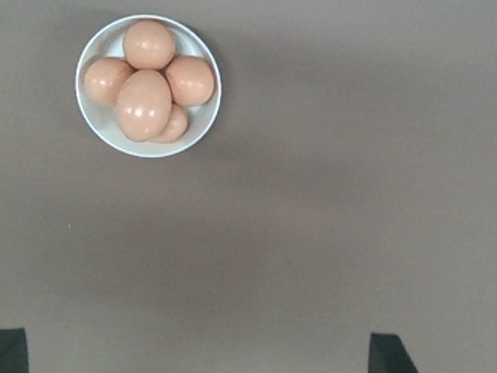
[request] In the wrist cam view, is the egg @ (142, 110) up or down from where the gripper points, and by how much, in centimetres? Use a full sentence.
[reply] Aligning the fingers with the egg @ (142, 110), as seen in the wrist camera, takes a vertical move of 4.6 cm up.
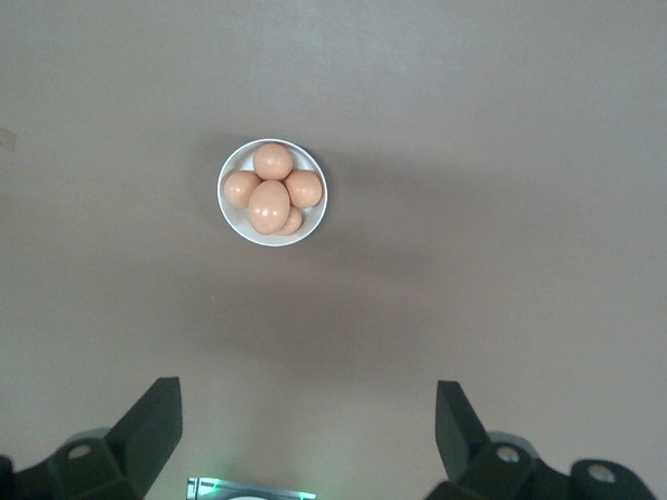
[request] In the wrist cam view, is the egg @ (269, 203) up or down from where the gripper points, and by how much, in centimetres? Use a full sentence.
[reply] Aligning the fingers with the egg @ (269, 203), as seen in the wrist camera, takes a vertical move of 5.7 cm up.
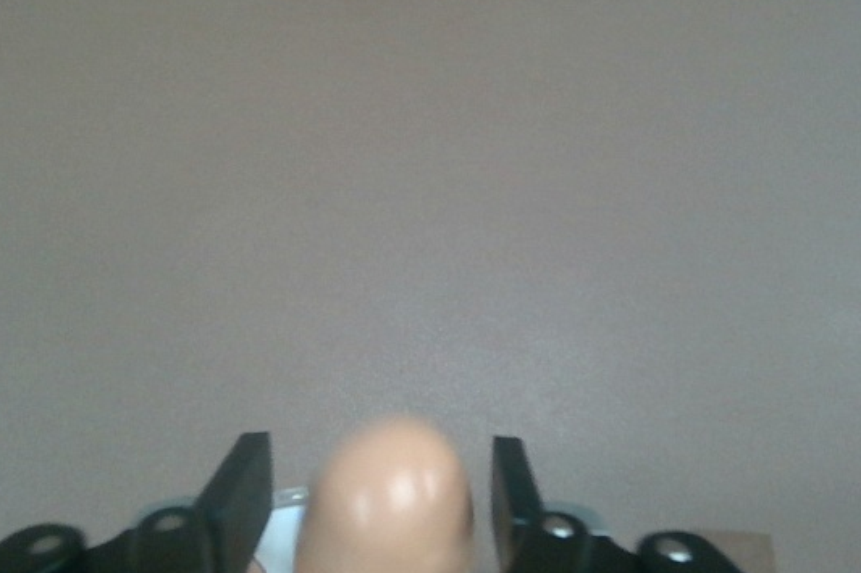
[request] In the wrist cam view, is the egg @ (383, 551) up or down from where the gripper points, and by how much, in centimetres? Use a full sentence.
[reply] Aligning the fingers with the egg @ (383, 551), as seen in the wrist camera, takes a vertical move of 0.5 cm down.
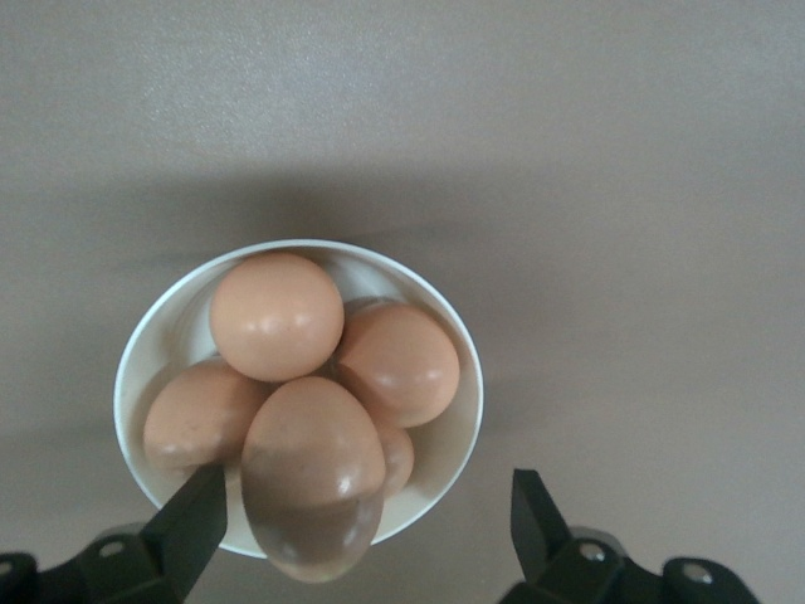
[request] In the wrist cam view, is the egg @ (274, 307) up or down from where the gripper points, and by how much, in centimetres? Use a full sentence.
[reply] Aligning the fingers with the egg @ (274, 307), as seen in the wrist camera, takes a vertical move of 6.1 cm up.
